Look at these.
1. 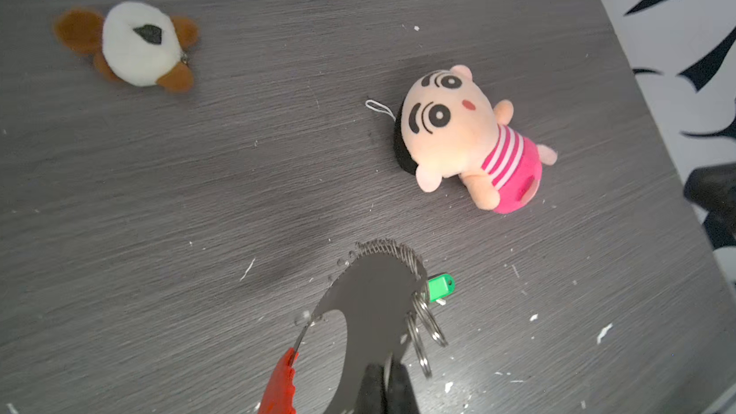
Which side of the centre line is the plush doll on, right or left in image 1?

left

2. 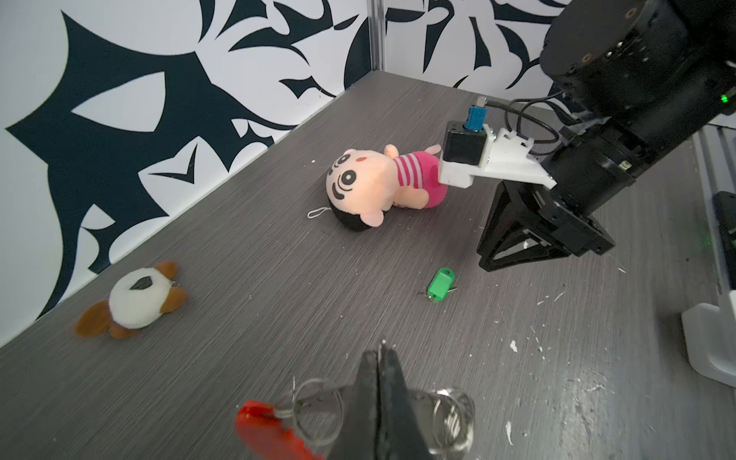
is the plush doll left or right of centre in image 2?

left

